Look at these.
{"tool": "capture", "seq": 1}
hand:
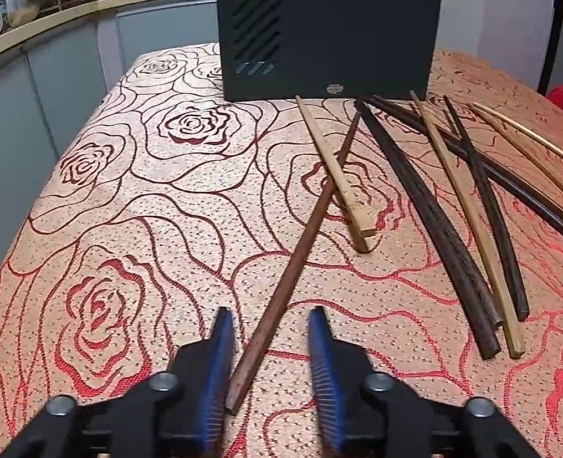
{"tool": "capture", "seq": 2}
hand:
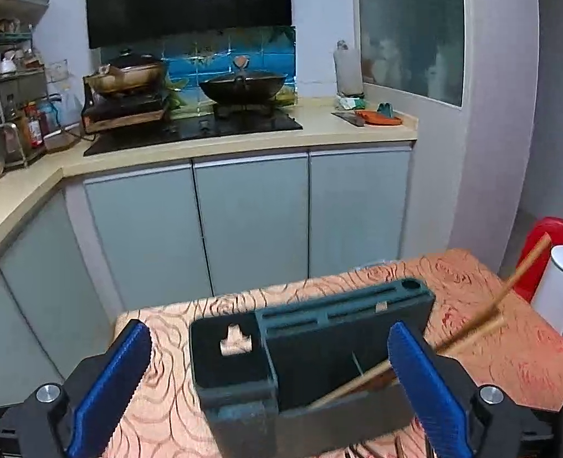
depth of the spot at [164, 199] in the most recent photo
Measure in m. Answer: 1.03 metres.
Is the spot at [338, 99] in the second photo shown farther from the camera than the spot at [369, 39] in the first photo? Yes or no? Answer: Yes.
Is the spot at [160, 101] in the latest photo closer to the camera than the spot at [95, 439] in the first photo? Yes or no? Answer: No.
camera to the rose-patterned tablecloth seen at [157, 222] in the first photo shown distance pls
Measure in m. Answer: 0.17 metres.
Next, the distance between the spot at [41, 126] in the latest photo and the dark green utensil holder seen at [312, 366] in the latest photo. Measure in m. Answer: 1.38 metres.
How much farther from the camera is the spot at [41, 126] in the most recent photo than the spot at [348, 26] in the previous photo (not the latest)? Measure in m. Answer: 0.82 metres.
